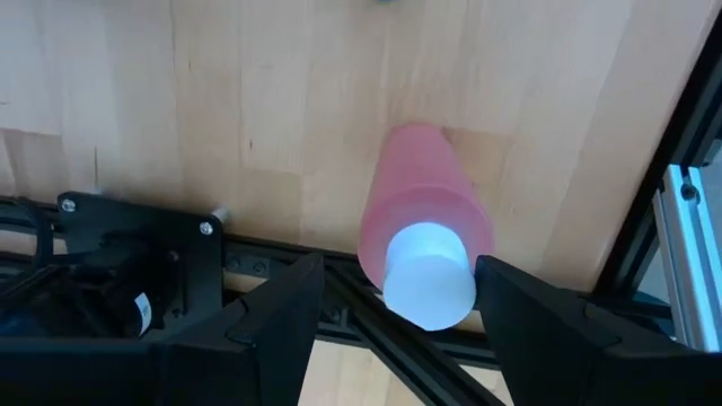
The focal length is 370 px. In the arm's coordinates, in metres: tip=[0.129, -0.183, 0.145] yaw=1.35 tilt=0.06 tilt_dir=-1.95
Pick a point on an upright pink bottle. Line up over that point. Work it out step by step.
Upright pink bottle: pixel (423, 220)
Spot straight below the gripper: (398, 270)
Gap right in the picture ≈ 0.009 m
Gap up in the picture ≈ 0.009 m
Picture right, in the arm's axes = (cos(yaw), sin(yaw)) = (cos(1.35), sin(1.35)) = (0.219, 0.976)
Picture up, in the arm's axes = (-sin(yaw), cos(yaw)) = (-0.976, 0.219)
Move = gap right · picture right + gap up · picture up = 0.009 · (0.219, 0.976) + 0.009 · (-0.976, 0.219) = (-0.007, 0.011) m
Goal = tip + move = (0.129, -0.183) + (-0.007, 0.011) = (0.122, -0.172) m
Distance to move = √((-0.007)² + 0.011²) = 0.013 m
Lined up already (within 0.02 m)? 0.013 < 0.02, so yes
